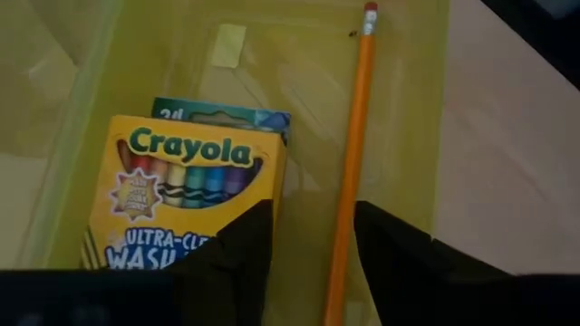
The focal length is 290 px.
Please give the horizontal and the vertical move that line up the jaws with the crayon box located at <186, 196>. left by 5.2 cm, then up by 0.5 cm
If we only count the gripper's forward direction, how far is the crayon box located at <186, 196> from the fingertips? 0.8 cm
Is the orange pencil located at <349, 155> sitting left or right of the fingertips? right
